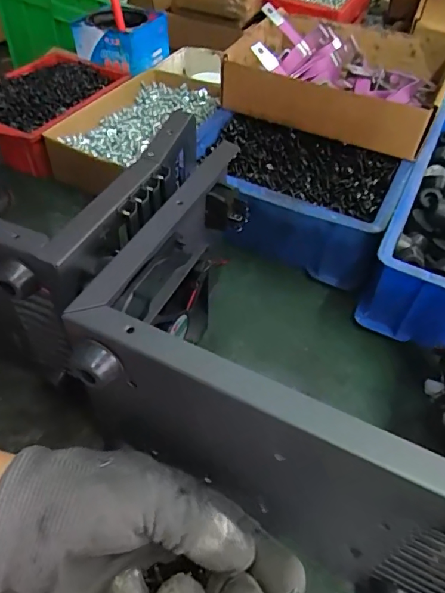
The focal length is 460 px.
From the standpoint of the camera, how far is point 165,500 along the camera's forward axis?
21.3 centimetres

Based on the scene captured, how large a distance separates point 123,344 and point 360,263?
268 millimetres

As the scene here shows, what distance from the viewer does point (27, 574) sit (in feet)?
0.671

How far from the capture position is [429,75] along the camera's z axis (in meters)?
0.562

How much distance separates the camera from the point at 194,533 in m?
0.210

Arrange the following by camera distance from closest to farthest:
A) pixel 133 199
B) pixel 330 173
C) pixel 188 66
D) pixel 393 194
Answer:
1. pixel 133 199
2. pixel 393 194
3. pixel 330 173
4. pixel 188 66

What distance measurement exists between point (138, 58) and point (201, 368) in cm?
55.5

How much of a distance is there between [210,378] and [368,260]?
25.6 centimetres

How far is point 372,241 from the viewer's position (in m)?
0.386

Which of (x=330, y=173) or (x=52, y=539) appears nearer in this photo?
(x=52, y=539)

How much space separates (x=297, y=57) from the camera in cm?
53.0

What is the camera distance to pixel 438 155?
463mm

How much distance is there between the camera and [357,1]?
2.554 ft

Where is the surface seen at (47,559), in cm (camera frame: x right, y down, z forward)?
(-7.7, 11.6, 20.5)

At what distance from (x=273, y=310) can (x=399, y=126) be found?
211mm

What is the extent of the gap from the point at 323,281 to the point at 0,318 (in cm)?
27.7

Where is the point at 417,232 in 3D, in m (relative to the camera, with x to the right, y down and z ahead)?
(0.172, -0.057, 0.403)

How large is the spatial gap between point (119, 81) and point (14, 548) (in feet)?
1.795

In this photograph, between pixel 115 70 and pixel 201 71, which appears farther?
pixel 201 71

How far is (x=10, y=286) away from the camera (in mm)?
246

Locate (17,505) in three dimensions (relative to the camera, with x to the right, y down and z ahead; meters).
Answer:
(-0.091, 0.092, 0.206)

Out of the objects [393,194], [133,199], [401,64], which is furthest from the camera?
[401,64]
